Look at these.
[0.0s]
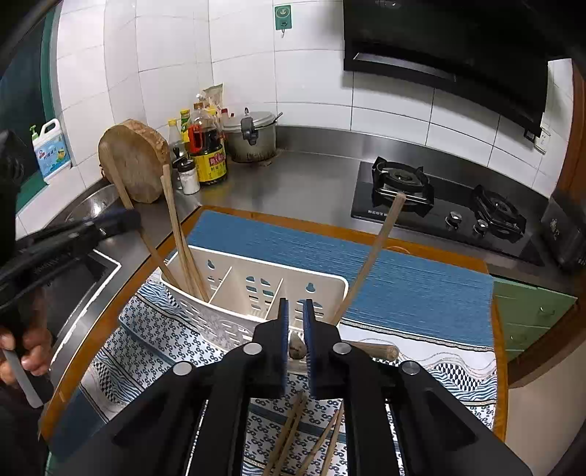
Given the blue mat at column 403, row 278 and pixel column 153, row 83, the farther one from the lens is pixel column 153, row 83.
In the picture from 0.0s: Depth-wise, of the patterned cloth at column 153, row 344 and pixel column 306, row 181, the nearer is the patterned cloth at column 153, row 344.
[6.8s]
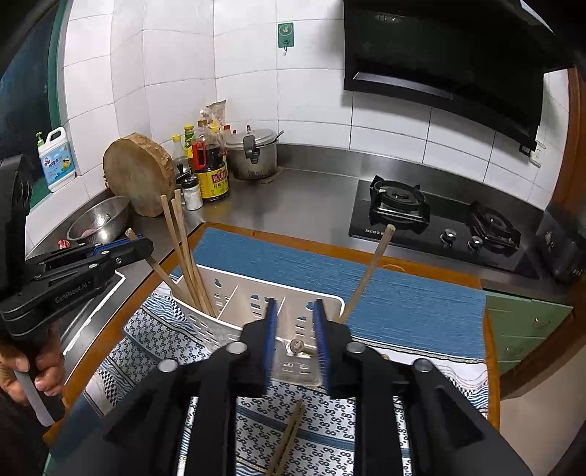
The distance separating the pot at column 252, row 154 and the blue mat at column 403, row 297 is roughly 610 mm.
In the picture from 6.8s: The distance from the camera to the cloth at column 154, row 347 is 313 mm.
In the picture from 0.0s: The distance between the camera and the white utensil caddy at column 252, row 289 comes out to 265 mm.
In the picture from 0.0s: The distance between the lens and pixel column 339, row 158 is 885 mm.
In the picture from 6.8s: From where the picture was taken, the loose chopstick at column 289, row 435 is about 220 mm away.
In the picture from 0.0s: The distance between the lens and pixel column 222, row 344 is 284 mm.
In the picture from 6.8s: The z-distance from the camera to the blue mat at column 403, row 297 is 384 mm.
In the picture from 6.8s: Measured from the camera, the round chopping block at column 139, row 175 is 588 mm away.
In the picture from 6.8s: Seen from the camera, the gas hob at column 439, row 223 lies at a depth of 654 mm.
